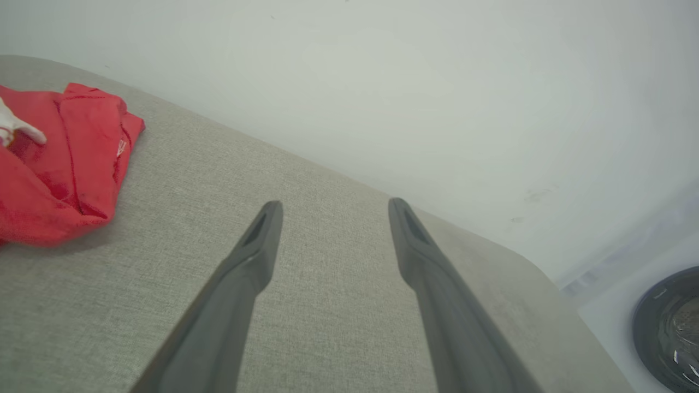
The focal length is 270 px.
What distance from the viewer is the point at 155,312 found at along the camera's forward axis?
0.569ft

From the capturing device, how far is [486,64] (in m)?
0.571

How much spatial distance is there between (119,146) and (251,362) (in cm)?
23.2

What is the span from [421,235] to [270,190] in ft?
0.900

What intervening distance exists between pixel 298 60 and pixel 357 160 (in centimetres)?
26.2

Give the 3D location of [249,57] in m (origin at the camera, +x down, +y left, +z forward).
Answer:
(-0.263, 0.195, 0.528)

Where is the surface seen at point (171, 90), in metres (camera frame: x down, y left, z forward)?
(-0.207, 0.372, 0.552)

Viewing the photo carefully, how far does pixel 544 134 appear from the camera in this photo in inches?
26.41

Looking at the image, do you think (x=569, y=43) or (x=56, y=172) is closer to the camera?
(x=56, y=172)

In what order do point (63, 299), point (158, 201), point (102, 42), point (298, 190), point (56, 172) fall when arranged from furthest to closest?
point (102, 42) → point (298, 190) → point (158, 201) → point (56, 172) → point (63, 299)

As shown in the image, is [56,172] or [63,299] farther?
[56,172]

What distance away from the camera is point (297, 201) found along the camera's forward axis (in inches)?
13.39

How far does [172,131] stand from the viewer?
13.30 inches

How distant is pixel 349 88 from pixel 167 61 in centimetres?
37.0

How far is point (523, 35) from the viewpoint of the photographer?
1.774 ft

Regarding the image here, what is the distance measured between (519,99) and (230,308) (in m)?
0.742

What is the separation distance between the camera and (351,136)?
0.634 meters

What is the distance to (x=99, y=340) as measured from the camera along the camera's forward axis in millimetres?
149

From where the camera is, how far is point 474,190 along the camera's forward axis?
748 mm

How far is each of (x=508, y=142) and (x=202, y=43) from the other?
2.410ft

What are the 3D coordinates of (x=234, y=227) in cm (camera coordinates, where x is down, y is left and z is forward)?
(3.8, 11.0, 25.9)

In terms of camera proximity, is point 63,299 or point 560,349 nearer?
point 63,299

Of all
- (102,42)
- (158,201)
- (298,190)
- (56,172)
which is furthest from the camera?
(102,42)
